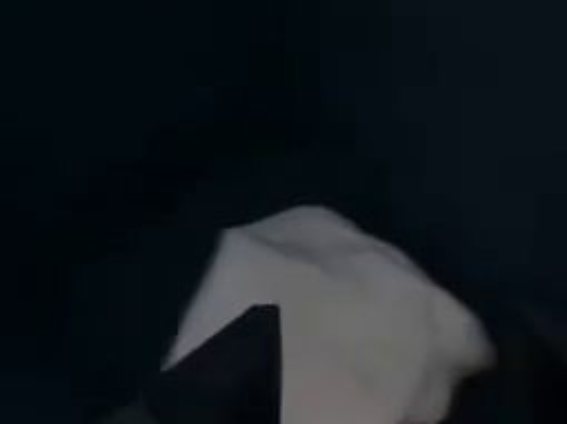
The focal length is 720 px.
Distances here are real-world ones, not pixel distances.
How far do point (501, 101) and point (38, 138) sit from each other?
237mm

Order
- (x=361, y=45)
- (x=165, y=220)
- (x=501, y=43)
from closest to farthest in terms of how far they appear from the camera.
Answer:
(x=501, y=43), (x=361, y=45), (x=165, y=220)

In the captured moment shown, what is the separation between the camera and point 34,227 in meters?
0.43

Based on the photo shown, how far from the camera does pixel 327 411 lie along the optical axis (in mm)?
376

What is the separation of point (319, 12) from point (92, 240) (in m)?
0.21

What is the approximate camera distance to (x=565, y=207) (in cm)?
32.2

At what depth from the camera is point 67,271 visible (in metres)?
0.48

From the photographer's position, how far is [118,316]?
1.521 feet

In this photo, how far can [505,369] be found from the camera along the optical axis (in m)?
0.41

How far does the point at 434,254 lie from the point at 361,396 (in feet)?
0.34

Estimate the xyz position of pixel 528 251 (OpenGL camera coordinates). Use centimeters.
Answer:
(12.5, -2.0, -36.0)

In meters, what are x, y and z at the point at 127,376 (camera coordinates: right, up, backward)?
(-0.094, -0.100, -0.444)

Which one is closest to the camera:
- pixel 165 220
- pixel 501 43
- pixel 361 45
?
pixel 501 43

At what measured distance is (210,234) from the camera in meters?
0.49

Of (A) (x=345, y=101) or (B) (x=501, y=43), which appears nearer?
(B) (x=501, y=43)

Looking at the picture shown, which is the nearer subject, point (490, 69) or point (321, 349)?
point (490, 69)

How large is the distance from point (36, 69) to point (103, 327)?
177 mm

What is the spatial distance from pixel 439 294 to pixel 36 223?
240mm

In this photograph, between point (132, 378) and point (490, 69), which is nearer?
point (490, 69)

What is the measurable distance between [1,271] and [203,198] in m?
0.14

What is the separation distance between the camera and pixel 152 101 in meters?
0.41

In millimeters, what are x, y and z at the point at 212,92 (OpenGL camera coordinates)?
(-42, 72, -434)

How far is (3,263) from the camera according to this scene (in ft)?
1.36
